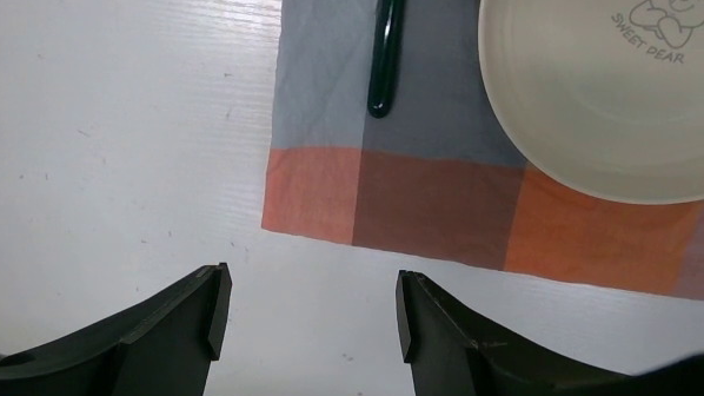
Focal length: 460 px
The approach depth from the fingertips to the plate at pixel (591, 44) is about 153 mm.
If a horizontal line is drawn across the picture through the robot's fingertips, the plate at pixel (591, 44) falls above it.
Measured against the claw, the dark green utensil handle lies right.
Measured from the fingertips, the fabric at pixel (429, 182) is 173 mm away.
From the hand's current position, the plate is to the right.
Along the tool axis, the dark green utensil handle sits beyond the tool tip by 164 mm.
